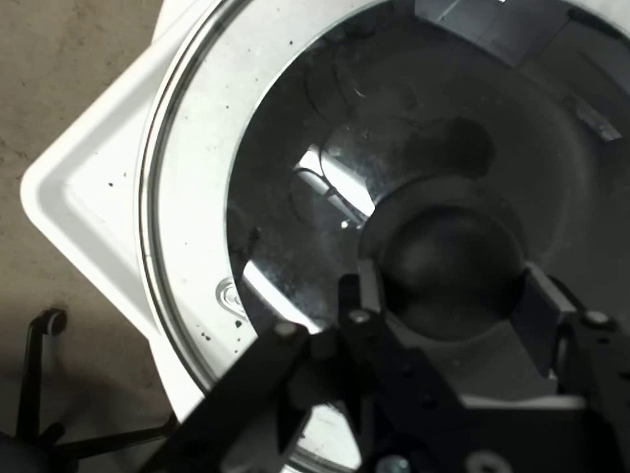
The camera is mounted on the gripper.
Operator: Is the distance from the camera to the lid near x=303, y=217 smaller than the distance from the camera to pixel x=146, y=353?
Robot: Yes
Operator: What's the spatial distance between pixel x=277, y=94 and the lid near x=303, y=217? Tell me briefly.
Robot: They're about 0.052 meters apart.
Operator: Taking 0.09 meters as the threshold, is pixel x=627, y=101 beyond it from the camera?
Robot: Yes
Operator: So which is further, pixel x=451, y=196 or pixel x=291, y=384? Tell me briefly.
Robot: Pixel x=451, y=196, it's more distant.
Operator: Pixel x=23, y=390 to pixel x=451, y=196, how far? Tell me briefly.
Robot: Looks like 1.328 meters.
Operator: between pixel x=116, y=98 and pixel x=23, y=390 which is further from camera
Tell me briefly.
Robot: Pixel x=23, y=390 lies farther out.
